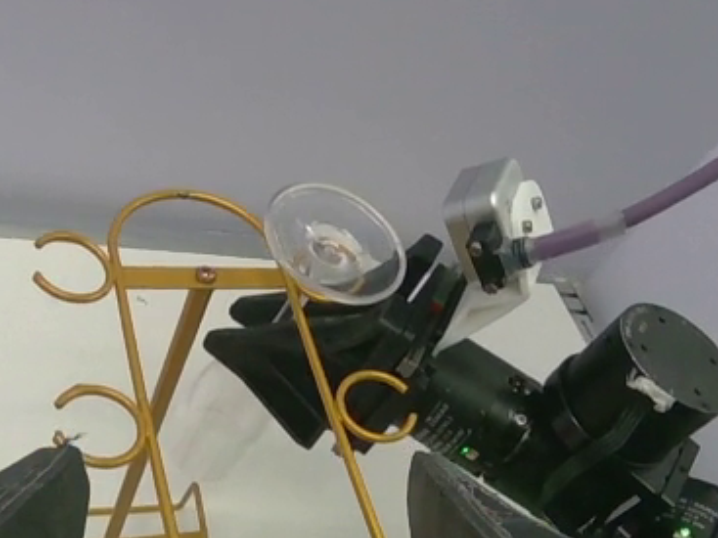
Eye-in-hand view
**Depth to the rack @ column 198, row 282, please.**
Around 337 millimetres.

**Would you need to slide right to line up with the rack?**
no

